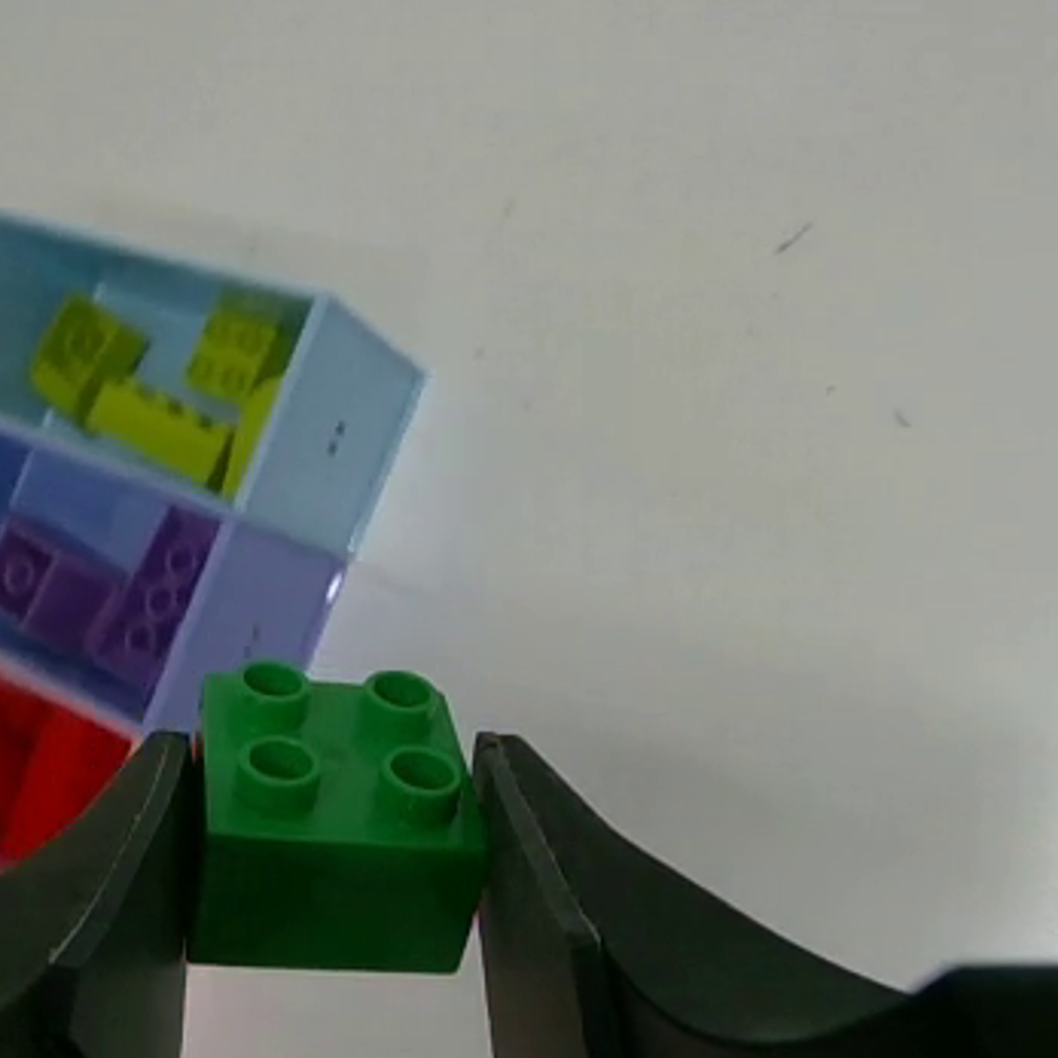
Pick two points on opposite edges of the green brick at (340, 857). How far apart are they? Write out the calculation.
Actual size ~ 3.4 cm
Endpoints: (334, 968), (350, 687)
Apparent size = sqrt((350 - 334)**2 + (968 - 687)**2) = 281 px
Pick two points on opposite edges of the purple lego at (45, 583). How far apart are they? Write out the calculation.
Actual size ~ 3.8 cm
Endpoints: (17, 626), (72, 542)
Apparent size = sqrt((72 - 17)**2 + (626 - 542)**2) = 100 px
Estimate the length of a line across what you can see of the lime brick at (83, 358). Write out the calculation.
Actual size ~ 4.3 cm
Endpoints: (54, 404), (113, 315)
Apparent size = sqrt((113 - 54)**2 + (404 - 315)**2) = 107 px
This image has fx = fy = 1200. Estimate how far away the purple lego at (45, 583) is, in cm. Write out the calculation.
Depth = focal length * actual size / apparent size = 1200 * 3.8 / 100 = 45.6 cm
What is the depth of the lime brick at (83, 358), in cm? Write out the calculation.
Depth = focal length * actual size / apparent size = 1200 * 4.3 / 107 = 48.2 cm
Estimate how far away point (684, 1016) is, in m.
0.06
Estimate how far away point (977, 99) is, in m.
0.36
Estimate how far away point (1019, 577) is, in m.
0.33
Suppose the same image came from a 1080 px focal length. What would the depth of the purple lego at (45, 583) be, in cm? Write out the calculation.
Depth = focal length * actual size / apparent size = 1080 * 3.8 / 100 = 41.0 cm
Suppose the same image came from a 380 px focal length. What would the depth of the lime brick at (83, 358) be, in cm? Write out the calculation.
Depth = focal length * actual size / apparent size = 380 * 4.3 / 107 = 15.3 cm
